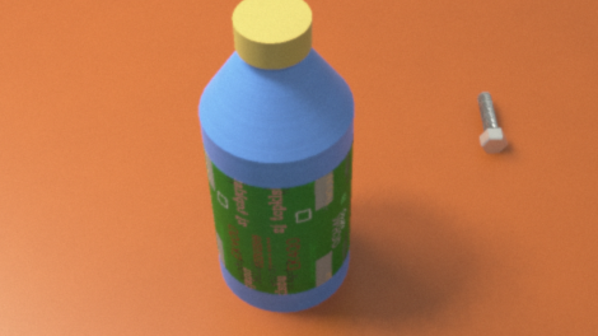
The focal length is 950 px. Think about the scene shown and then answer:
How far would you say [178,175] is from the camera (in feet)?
1.68

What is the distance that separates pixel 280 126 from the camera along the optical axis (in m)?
0.37

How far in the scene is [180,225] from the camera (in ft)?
1.60

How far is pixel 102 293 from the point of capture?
1.512 feet
